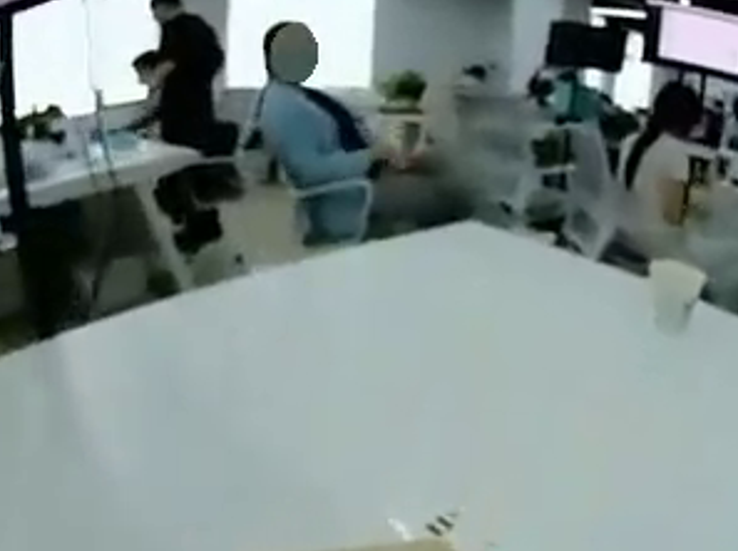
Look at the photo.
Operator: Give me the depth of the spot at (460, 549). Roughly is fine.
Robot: Depth: 0.38 meters.
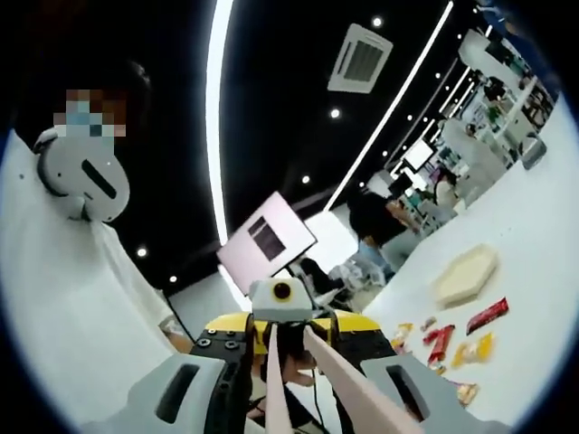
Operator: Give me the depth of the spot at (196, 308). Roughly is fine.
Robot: Depth: 3.87 meters.
